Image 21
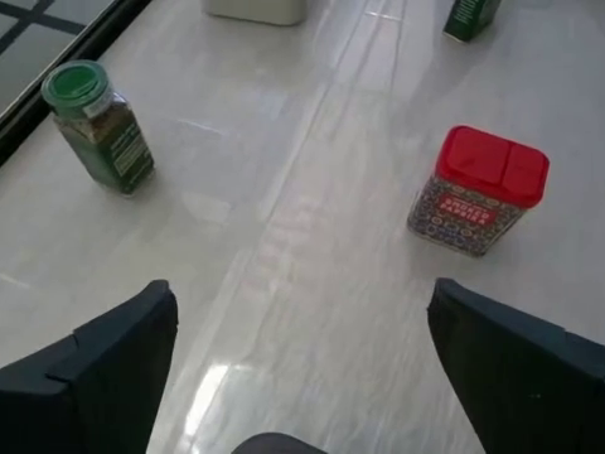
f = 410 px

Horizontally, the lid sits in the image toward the right.
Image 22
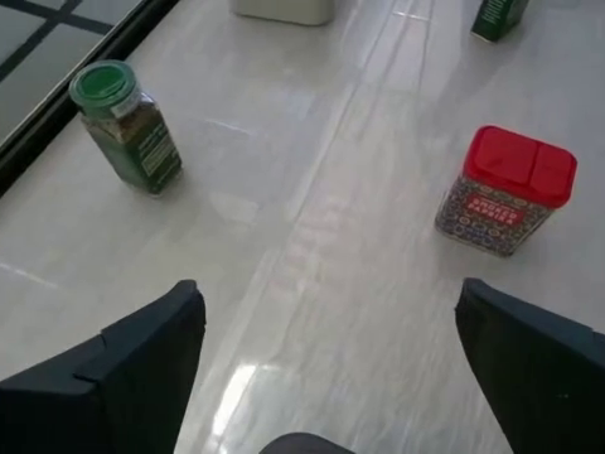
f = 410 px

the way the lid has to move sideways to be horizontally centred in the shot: left.
